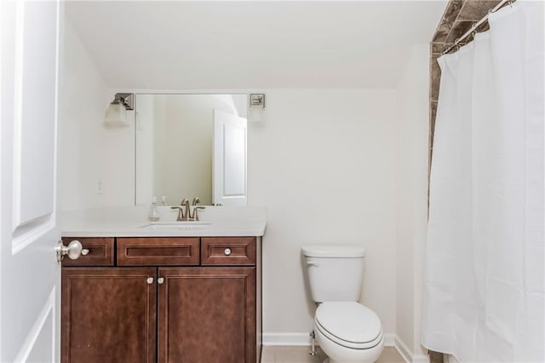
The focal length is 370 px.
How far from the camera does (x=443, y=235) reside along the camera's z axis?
1921mm

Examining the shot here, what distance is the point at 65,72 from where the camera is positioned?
6.51ft

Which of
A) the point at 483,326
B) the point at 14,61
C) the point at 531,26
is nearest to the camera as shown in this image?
the point at 14,61

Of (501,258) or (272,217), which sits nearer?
(501,258)

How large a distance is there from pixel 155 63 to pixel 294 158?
1.08 metres

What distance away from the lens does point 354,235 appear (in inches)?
99.4

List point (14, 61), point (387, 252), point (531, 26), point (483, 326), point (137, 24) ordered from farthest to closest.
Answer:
1. point (387, 252)
2. point (137, 24)
3. point (483, 326)
4. point (531, 26)
5. point (14, 61)

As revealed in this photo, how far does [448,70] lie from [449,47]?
0.22 m

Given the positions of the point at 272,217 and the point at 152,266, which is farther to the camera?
the point at 272,217

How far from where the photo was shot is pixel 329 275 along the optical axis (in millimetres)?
2281

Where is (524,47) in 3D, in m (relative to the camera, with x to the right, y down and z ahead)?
(0.92, -0.49, 1.35)

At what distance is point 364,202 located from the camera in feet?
8.30

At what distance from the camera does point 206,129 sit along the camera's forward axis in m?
2.54

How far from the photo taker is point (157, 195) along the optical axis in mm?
2537

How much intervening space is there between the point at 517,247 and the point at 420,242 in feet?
2.64

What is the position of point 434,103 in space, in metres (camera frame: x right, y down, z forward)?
(0.95, -0.46, 2.17)

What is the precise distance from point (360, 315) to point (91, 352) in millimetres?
1381

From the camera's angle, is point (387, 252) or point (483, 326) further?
point (387, 252)

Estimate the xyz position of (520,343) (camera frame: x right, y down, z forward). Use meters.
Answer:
(0.90, 0.59, 1.35)

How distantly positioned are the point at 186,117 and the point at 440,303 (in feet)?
6.30

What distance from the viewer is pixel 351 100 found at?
2.55 m

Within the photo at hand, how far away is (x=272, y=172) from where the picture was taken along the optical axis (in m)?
2.54

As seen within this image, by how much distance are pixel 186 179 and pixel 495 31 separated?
191 cm
